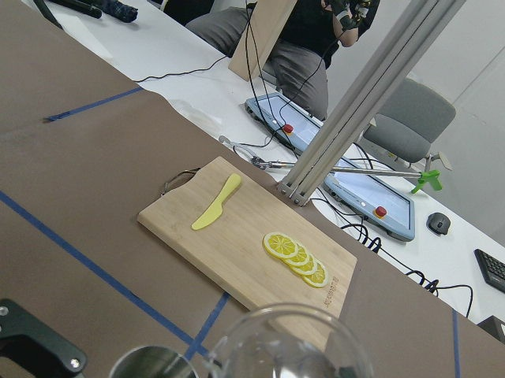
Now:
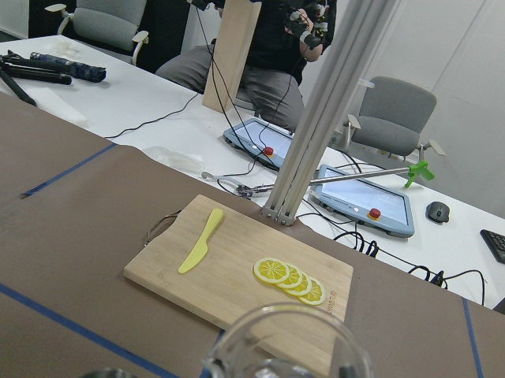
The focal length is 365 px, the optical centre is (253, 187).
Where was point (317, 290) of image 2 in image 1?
[321, 273]
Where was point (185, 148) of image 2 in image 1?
[205, 108]
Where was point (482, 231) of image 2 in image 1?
[476, 251]
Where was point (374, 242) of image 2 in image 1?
[378, 239]
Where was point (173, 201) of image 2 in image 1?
[193, 157]
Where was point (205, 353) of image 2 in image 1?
[206, 311]
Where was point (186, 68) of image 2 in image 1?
[218, 27]
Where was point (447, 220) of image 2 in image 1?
[445, 233]
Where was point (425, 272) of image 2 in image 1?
[420, 277]
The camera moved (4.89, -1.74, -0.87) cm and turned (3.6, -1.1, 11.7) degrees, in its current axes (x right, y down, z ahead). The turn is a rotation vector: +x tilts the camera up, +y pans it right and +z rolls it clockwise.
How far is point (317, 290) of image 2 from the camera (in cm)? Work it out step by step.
Match in image 1: (321, 273)
Lens distortion: small
Corrected for the turn = (321, 273) rotated by (-3.6, 1.1, -11.7) degrees = (348, 281)
Shift in x = 348 − 317 = 31 px
Pixels from centre = 348 − 253 = 95 px
Depth = (focal length × move right − pixels from centre × move ahead) ÷ shift = (365 × 4.89 − 95 × (-0.87)) ÷ 31 = (1784.85 − (-82.65)) ÷ 31 = 1867.5 ÷ 31 = 60.2 cm
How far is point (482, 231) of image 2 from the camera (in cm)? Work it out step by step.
Match in image 1: (476, 251)
Lens distortion: small
Corrected for the turn = (476, 251) rotated by (-3.6, 1.1, -11.7) degrees = (499, 227)
Shift in x = 499 − 482 = 17 px
Pixels from centre = 499 − 253 = 246 px
Depth = (focal length × move right − pixels from centre × move ahead) ÷ shift = (365 × 4.89 − 246 × (-0.87)) ÷ 17 = (1784.85 − (-214.02)) ÷ 17 = 1998.87 ÷ 17 = 117.6 cm
